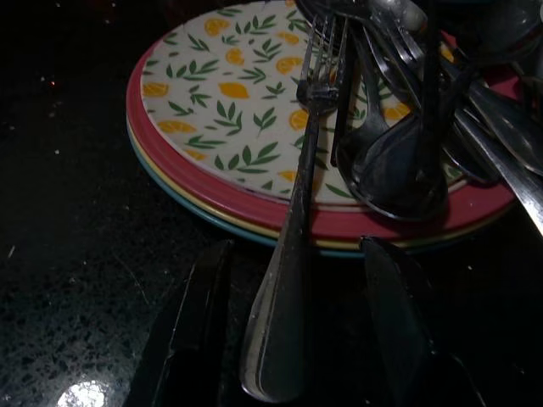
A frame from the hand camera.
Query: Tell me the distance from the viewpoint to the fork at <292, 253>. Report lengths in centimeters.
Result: 11.1 cm
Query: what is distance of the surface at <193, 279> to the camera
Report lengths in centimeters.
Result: 8.2 cm
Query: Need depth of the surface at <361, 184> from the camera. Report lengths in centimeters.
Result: 13.2 cm
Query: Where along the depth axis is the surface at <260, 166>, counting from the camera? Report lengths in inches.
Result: 5.9 in
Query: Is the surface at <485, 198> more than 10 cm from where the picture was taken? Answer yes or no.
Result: Yes
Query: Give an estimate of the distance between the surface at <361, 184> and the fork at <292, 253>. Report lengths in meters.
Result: 0.042 m
